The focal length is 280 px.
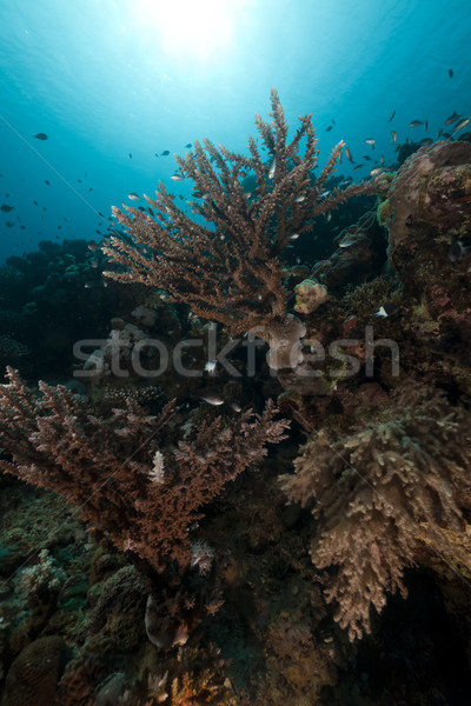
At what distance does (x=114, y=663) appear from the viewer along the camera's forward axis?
224 cm

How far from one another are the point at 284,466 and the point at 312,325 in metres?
2.17

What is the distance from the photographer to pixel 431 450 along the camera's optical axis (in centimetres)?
233

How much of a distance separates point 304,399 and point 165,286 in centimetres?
261

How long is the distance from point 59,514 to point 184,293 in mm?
3623

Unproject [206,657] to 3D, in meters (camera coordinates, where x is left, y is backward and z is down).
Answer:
(0.24, -2.32, 2.52)

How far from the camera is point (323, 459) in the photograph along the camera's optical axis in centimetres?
284

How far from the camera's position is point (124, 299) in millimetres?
7762

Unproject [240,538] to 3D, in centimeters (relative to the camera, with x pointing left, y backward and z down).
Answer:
(-6, -333, 221)

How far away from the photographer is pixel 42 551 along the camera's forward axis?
3148 millimetres

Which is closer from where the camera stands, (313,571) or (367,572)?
(367,572)

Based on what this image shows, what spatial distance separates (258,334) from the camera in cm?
430

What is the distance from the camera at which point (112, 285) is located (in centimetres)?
796

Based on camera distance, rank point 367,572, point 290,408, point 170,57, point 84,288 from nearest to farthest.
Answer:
point 367,572 → point 290,408 → point 84,288 → point 170,57

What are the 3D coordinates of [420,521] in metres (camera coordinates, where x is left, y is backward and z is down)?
(-1.55, -2.33, 1.41)

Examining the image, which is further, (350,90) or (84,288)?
(350,90)

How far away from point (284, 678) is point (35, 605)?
2.45m

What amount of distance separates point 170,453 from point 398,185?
15.1ft

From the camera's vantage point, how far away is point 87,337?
8719 mm

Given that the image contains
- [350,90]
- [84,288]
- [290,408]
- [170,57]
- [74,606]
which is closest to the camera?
[74,606]

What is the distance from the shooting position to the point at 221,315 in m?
4.23

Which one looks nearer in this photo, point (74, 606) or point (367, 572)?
point (367, 572)

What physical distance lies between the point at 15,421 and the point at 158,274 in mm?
2583
